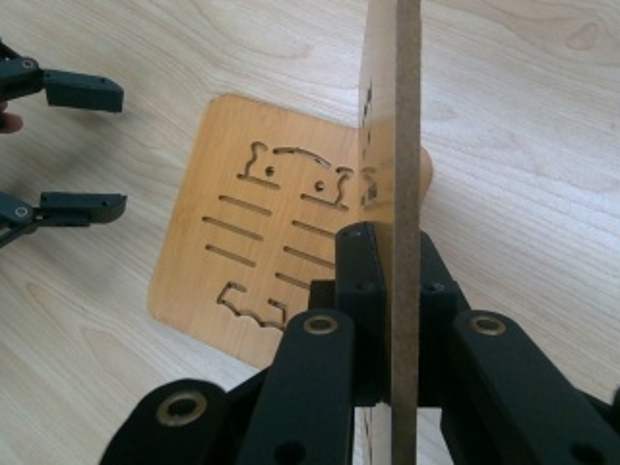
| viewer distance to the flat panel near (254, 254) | 9.3 in |
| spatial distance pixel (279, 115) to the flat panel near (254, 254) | 3.1 in |
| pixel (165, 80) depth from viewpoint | 11.0 in |
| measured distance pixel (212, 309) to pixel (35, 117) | 8.0 in |
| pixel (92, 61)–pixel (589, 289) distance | 13.3 in |
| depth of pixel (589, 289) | 7.2 in |
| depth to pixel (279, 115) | 9.3 in |
